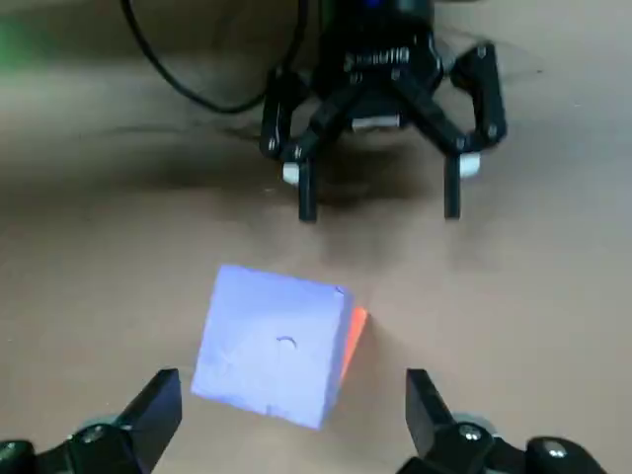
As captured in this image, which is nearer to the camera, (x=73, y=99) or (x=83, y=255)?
(x=83, y=255)

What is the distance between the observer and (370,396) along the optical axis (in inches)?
10.76

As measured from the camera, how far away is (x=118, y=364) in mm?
310

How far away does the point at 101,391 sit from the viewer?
12.11 inches

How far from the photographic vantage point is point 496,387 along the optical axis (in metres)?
0.261

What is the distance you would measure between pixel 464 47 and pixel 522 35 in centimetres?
4.7

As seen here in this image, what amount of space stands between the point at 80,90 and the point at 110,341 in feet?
0.808

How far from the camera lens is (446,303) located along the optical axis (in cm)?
27.8

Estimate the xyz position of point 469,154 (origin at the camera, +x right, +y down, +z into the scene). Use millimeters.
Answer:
(90, -50, 225)

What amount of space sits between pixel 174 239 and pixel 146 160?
0.267ft

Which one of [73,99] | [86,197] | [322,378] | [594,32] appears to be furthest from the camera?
[73,99]

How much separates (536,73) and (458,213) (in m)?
0.159

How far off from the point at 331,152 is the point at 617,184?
21.3cm

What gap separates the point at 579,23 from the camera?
30.4cm

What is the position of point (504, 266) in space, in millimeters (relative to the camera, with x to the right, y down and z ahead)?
(136, 20, 276)

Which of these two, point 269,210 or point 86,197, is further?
point 86,197

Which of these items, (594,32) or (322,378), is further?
(594,32)

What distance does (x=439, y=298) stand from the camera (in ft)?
0.917

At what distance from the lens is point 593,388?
25.1 centimetres

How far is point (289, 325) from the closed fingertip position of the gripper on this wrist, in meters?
0.032

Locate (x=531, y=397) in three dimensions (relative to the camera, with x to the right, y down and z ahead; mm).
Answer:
(145, 107, 256)

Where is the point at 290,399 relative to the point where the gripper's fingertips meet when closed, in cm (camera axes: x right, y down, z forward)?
(-0.4, 2.0, 2.1)

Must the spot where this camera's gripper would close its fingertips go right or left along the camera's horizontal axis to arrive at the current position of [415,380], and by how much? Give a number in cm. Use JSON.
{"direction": "right", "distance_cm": 4.2}

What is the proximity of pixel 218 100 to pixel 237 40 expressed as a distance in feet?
0.202

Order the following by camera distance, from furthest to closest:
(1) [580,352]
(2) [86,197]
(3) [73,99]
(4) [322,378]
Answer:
(3) [73,99] → (2) [86,197] → (1) [580,352] → (4) [322,378]

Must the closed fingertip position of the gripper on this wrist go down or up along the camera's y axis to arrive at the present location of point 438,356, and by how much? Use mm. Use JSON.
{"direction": "down", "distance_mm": 30}

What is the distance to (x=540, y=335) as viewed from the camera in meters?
0.263
